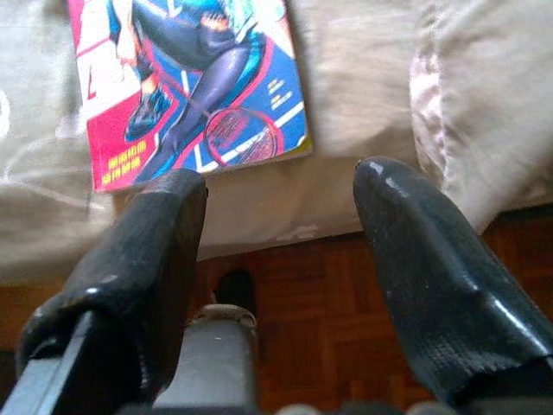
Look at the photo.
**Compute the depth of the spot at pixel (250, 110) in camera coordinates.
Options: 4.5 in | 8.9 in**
8.9 in

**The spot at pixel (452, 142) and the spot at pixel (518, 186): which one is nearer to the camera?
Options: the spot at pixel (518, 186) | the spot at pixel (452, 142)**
the spot at pixel (518, 186)

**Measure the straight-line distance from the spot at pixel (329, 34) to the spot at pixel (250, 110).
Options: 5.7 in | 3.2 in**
3.2 in

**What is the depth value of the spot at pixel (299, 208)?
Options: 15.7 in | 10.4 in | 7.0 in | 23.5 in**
10.4 in

